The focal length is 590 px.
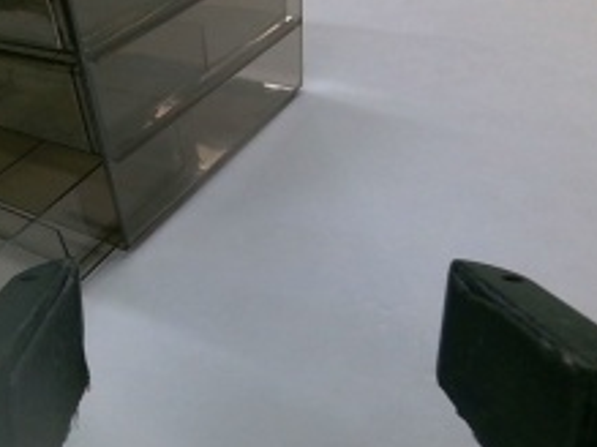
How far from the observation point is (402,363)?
16.7cm

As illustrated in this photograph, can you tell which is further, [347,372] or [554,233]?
[554,233]

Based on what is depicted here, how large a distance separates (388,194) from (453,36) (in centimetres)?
14.3

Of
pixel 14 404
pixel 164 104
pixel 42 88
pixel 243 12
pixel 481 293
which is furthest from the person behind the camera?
pixel 243 12

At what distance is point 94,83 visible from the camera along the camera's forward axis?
166 mm

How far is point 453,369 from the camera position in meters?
0.10

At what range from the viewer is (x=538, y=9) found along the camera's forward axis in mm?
352

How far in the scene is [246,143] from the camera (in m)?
0.26

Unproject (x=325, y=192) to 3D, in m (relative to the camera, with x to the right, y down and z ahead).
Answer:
(0.009, -0.012, 0.229)

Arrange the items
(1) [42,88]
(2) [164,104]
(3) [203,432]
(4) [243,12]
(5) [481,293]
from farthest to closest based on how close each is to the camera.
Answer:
(4) [243,12]
(2) [164,104]
(1) [42,88]
(3) [203,432]
(5) [481,293]

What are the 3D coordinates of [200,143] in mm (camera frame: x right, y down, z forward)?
(-38, -30, 224)

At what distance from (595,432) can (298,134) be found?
0.664ft

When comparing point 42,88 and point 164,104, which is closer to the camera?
point 42,88

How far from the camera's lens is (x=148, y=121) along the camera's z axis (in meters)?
0.19

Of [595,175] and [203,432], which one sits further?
[595,175]

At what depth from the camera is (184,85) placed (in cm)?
20.7

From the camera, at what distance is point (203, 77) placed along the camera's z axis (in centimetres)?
21.6

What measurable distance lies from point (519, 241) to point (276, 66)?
0.409 feet

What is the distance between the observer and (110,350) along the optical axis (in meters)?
0.17

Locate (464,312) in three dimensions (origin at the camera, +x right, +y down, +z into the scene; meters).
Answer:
(0.025, 0.013, 0.093)

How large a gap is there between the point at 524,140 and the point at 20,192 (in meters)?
0.20

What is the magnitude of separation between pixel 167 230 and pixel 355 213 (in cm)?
6.8

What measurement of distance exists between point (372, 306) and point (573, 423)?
0.11 meters
